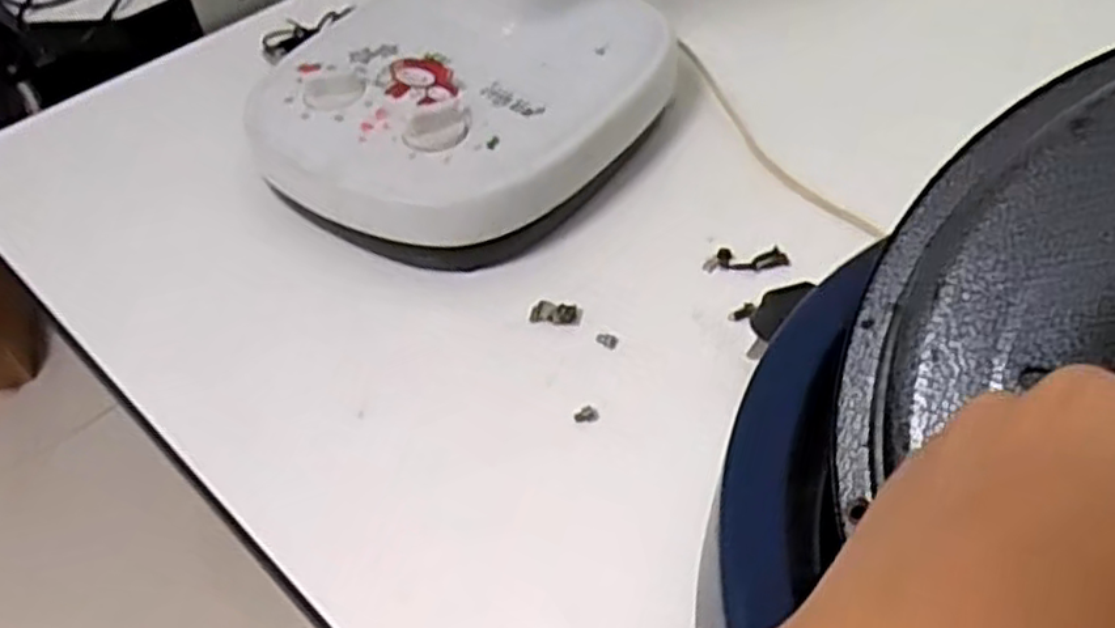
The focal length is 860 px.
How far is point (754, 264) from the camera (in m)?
0.40
